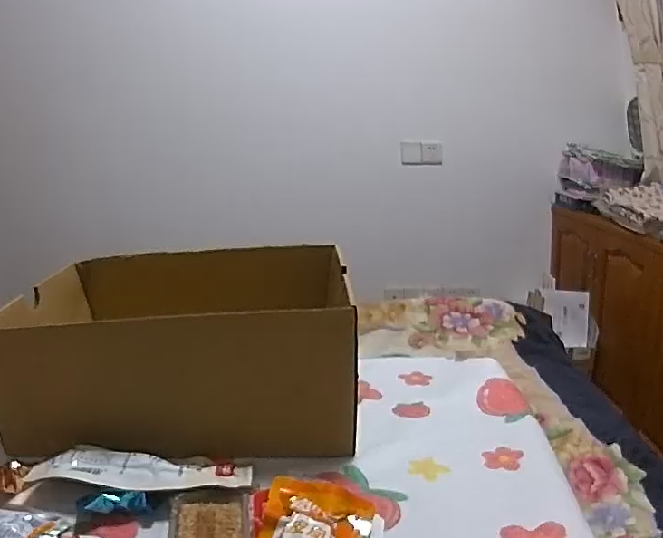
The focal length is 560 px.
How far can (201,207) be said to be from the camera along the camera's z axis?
2199mm

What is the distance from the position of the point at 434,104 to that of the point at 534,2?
0.69 meters

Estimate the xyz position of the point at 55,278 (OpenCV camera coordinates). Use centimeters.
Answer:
(-29.1, 0.2, 54.4)

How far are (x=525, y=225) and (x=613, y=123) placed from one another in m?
0.66

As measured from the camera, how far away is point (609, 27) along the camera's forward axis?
2.12m

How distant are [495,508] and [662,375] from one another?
1.49m

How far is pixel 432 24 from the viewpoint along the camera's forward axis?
2.10 metres

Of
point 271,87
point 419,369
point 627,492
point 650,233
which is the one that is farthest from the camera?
point 271,87

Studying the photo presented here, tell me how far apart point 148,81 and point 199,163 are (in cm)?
39.6

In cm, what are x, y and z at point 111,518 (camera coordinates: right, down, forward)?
(-14.9, 17.0, 33.4)

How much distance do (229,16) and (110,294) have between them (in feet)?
5.76

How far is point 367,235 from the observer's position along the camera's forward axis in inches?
90.26

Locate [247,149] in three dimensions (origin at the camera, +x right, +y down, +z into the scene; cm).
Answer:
(-31.4, -47.7, 216.3)

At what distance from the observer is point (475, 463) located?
0.41m

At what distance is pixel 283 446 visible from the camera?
1.358ft

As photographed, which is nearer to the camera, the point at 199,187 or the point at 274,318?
the point at 274,318

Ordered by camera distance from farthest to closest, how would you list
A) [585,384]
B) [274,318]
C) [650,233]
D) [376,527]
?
[650,233], [585,384], [274,318], [376,527]

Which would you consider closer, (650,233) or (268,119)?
(650,233)

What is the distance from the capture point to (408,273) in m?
2.35

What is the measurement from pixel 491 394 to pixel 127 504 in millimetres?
346

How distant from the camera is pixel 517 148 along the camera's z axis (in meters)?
2.24

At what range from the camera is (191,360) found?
0.39 meters

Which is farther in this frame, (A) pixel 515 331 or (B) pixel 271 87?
(B) pixel 271 87
